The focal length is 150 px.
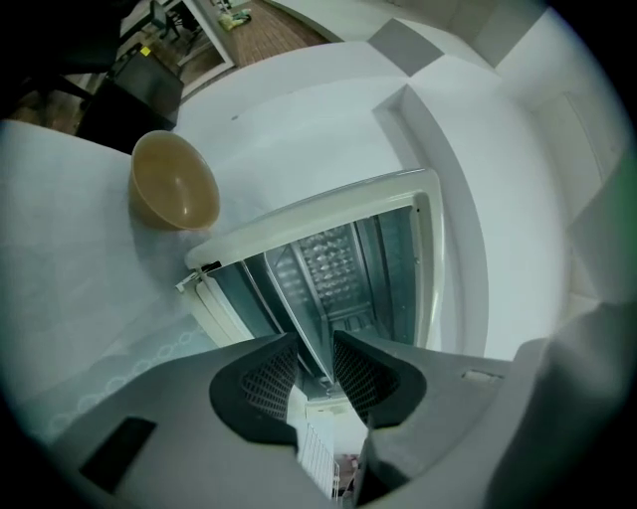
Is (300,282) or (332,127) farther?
(332,127)

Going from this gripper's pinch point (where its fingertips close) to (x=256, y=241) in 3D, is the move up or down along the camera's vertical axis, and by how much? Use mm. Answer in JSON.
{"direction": "up", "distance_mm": 66}

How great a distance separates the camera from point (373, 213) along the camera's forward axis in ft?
0.374

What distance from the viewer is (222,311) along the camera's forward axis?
145mm

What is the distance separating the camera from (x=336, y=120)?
0.527m

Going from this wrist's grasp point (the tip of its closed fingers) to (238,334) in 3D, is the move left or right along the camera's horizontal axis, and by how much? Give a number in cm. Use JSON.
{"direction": "left", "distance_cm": 10.2}

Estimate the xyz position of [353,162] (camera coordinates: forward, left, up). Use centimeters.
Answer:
(55.0, -14.4, 38.7)

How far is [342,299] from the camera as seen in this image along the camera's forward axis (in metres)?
0.438

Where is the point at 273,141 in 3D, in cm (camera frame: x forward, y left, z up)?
(52.2, 18.9, 47.9)

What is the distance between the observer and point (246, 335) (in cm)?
16.4

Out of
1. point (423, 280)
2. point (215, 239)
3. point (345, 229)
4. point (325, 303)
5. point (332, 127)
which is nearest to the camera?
point (215, 239)

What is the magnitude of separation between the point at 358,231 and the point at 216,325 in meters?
0.301

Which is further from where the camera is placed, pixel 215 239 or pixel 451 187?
pixel 451 187

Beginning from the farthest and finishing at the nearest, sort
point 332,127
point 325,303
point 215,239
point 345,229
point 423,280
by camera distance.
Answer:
point 332,127 → point 325,303 → point 345,229 → point 423,280 → point 215,239

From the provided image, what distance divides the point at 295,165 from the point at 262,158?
142mm

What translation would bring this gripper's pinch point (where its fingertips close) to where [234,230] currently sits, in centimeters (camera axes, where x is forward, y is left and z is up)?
(0.6, 7.9, 7.6)

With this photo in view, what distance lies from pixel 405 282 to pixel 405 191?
0.404 feet

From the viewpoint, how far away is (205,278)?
135mm

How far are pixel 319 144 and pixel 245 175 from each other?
1.095 ft

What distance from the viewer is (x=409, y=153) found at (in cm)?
53.4

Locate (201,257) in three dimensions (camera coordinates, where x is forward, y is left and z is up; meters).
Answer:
(0.123, 0.112, -0.001)

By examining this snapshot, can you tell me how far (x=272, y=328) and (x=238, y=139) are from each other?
68.8 centimetres

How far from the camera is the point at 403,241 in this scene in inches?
6.13

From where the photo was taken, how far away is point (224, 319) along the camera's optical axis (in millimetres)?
143

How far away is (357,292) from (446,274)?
0.487 metres

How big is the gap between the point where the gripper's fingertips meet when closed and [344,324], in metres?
0.343

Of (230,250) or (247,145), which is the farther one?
(247,145)
